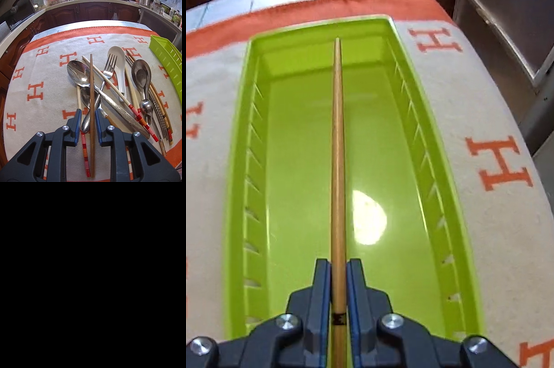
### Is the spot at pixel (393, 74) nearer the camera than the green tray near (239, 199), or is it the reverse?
The green tray near (239, 199)

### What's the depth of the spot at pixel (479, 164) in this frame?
193 mm

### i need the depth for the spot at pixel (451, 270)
136 mm

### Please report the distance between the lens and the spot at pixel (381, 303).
90 mm

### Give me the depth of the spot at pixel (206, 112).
219 mm

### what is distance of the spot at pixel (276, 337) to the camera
67 mm

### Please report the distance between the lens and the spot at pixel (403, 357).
64 mm

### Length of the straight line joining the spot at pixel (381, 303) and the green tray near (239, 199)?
98 mm

